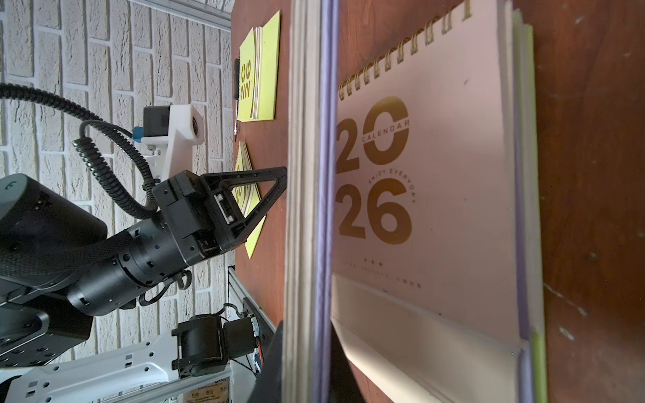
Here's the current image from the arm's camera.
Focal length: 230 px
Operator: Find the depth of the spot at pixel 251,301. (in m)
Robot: 0.516 m.
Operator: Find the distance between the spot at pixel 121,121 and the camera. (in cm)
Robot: 58.2 cm.
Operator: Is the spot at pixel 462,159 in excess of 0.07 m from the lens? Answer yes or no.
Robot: Yes.
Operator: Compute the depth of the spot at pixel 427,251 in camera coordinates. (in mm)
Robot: 122 mm.
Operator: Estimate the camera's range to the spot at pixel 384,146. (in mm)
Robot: 141 mm.
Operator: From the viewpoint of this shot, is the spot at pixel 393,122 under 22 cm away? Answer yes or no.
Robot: Yes.
